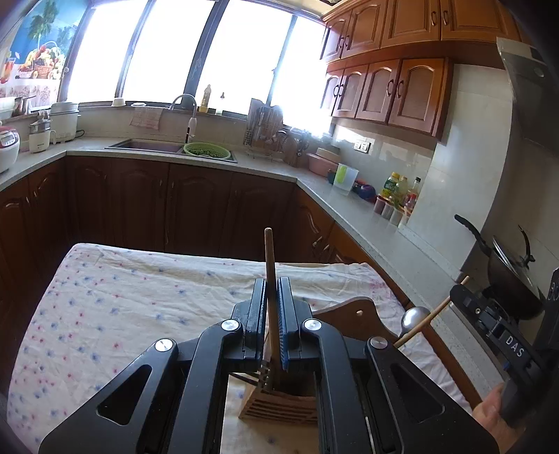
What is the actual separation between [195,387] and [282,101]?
77.08 inches

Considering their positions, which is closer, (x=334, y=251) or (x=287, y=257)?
(x=334, y=251)

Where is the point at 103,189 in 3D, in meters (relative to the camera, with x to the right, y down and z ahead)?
(-0.941, -0.225, 0.945)

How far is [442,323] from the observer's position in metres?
0.337

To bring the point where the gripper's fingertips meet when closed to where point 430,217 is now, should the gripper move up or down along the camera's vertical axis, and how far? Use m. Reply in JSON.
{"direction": "up", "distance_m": 0.083}

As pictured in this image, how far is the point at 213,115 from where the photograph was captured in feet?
4.546

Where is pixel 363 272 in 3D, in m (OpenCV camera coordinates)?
(0.259, 0.120, 0.546)

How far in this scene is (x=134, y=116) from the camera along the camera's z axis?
1.215m

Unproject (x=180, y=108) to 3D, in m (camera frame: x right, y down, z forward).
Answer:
(-0.655, -0.895, 1.319)

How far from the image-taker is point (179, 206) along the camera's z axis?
1.125 m

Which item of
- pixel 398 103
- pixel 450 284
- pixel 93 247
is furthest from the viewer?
pixel 398 103

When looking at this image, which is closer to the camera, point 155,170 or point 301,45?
point 155,170

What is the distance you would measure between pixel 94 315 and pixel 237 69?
73.08 inches

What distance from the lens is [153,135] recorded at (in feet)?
4.348

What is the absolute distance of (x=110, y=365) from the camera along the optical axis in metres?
0.181

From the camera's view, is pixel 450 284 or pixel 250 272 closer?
pixel 250 272

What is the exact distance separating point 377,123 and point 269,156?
2.608 ft

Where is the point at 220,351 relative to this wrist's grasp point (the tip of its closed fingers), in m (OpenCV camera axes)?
(-0.016, 0.007, -0.067)

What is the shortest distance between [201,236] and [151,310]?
984 millimetres

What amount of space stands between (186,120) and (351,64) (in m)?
1.242

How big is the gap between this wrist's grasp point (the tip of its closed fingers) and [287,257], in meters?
1.073

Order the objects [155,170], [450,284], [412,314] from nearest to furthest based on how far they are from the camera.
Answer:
[412,314]
[450,284]
[155,170]

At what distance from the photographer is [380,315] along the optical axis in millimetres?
409

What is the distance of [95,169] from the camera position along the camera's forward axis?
0.875m

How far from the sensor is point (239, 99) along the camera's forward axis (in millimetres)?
1525

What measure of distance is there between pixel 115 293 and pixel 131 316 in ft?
0.192

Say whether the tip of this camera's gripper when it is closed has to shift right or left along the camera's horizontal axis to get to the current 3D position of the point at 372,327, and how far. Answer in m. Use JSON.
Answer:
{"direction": "right", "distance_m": 0.099}
